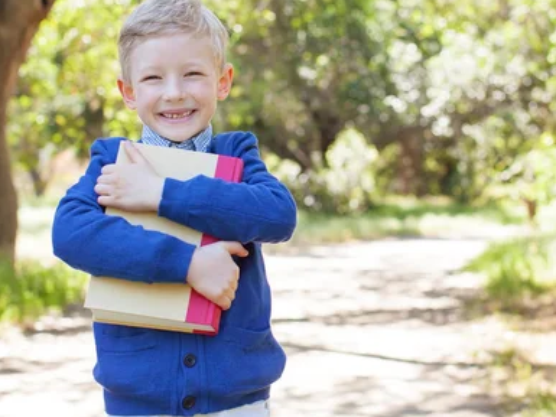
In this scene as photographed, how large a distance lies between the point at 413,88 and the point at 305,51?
564 centimetres

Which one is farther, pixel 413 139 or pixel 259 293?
pixel 413 139

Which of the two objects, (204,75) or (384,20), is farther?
(384,20)

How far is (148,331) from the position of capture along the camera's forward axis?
8.27 ft

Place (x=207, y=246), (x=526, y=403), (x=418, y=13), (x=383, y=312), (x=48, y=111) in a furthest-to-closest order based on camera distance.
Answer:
(x=48, y=111)
(x=418, y=13)
(x=383, y=312)
(x=526, y=403)
(x=207, y=246)

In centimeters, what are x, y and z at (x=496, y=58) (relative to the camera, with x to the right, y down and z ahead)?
(518, -357, 2495)

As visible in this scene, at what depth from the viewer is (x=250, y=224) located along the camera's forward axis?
2.45 metres

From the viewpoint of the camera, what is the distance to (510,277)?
11.4 meters

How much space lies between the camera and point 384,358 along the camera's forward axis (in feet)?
26.4

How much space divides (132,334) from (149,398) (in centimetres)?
16

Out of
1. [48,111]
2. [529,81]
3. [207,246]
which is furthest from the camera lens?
[529,81]

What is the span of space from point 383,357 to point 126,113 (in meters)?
6.70

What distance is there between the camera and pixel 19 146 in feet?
60.8

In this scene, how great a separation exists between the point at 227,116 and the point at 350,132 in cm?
578

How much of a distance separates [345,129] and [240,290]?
24.8 metres

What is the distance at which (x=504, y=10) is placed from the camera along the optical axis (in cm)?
1421

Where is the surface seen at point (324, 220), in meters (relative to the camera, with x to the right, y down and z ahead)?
(1.04, 0.26, 23.97)

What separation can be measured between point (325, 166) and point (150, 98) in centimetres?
2431

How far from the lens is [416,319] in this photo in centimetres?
1027

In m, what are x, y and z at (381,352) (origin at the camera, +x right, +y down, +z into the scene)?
(0.82, 1.13, 8.32)

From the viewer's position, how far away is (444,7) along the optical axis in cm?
1302

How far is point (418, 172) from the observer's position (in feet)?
109

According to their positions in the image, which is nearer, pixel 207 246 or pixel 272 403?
pixel 207 246
